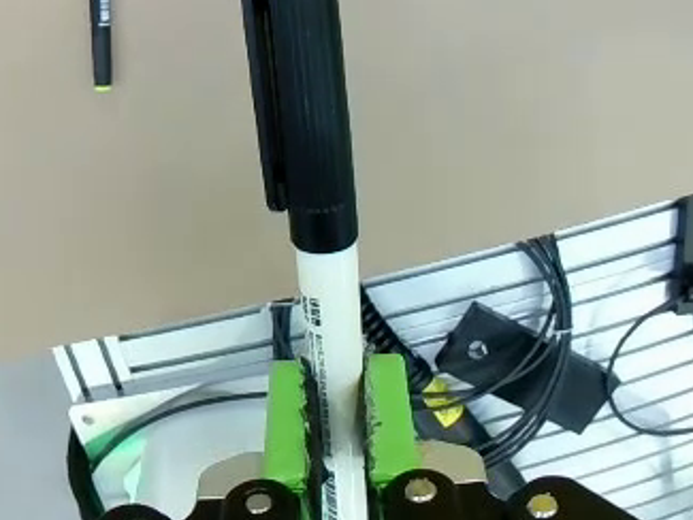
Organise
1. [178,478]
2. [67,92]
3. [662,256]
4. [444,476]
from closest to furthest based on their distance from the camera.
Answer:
[444,476]
[67,92]
[178,478]
[662,256]

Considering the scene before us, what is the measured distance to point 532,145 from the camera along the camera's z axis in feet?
1.34

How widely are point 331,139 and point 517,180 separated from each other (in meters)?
0.31

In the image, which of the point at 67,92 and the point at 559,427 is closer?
the point at 67,92

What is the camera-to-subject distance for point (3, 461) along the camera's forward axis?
1578 mm

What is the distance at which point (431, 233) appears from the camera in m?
0.42

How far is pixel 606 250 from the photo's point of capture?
1.952 ft

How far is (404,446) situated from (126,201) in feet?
1.05

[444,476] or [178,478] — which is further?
[178,478]

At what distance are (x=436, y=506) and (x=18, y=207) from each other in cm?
36.7

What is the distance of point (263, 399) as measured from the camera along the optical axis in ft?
1.97

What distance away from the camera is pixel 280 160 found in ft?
0.41

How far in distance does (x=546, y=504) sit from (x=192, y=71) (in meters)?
0.33

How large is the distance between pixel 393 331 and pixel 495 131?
245 mm

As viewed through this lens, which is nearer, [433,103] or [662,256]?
[433,103]

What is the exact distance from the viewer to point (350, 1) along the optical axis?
0.38 m

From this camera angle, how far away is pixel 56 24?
371mm

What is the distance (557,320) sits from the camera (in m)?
0.58

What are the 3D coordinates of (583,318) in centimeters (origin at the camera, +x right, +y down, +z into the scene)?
(19.5, 5.1, 61.7)

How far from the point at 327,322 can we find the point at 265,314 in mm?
460

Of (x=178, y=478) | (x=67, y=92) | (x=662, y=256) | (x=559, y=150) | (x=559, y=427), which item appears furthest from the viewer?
(x=559, y=427)

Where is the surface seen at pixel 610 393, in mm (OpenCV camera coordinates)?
(224, 116, 626)

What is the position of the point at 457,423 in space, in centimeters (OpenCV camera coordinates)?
(8.9, 13.1, 60.5)
